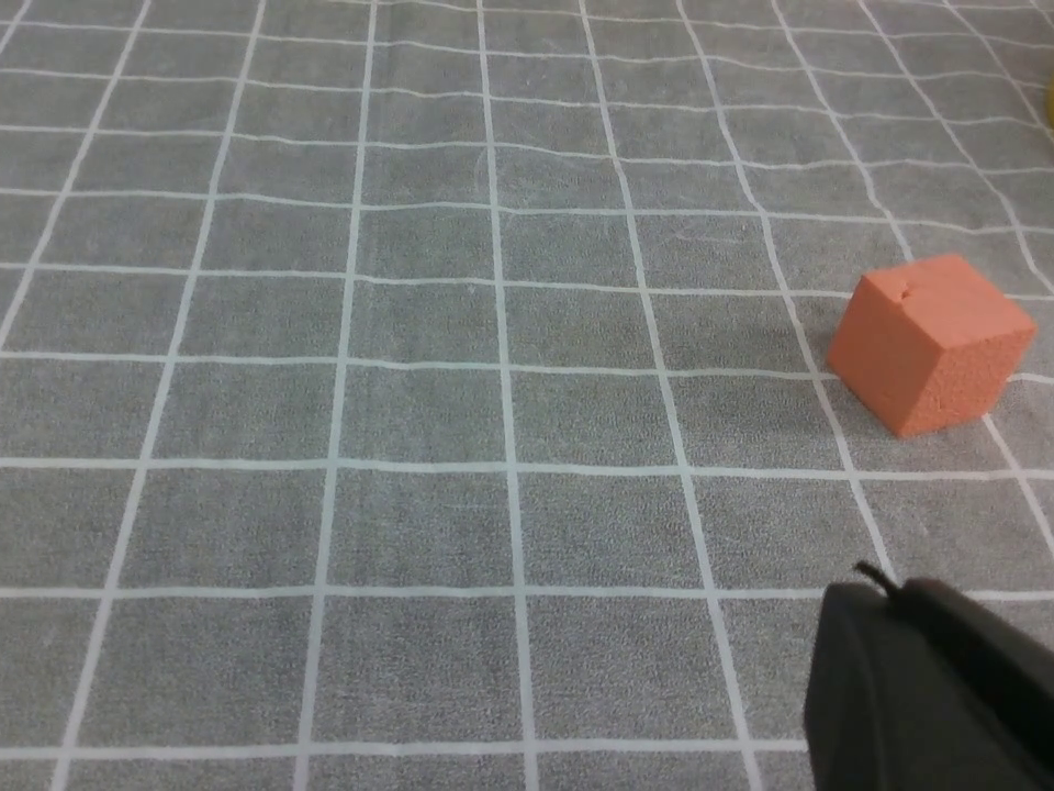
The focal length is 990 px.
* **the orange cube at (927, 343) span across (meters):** 0.054
